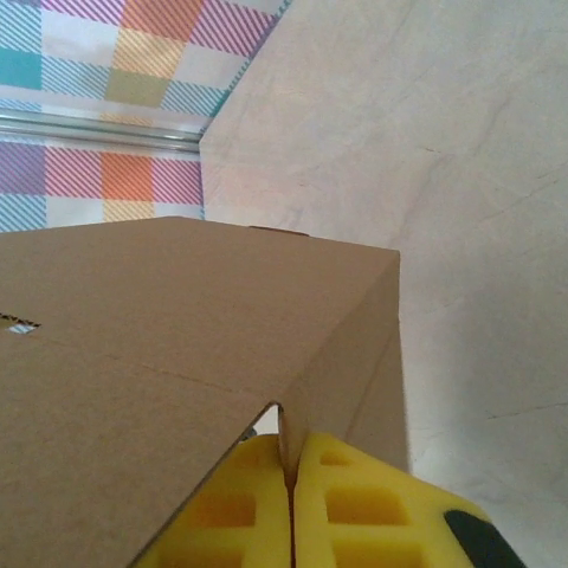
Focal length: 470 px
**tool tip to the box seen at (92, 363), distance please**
~4.2cm

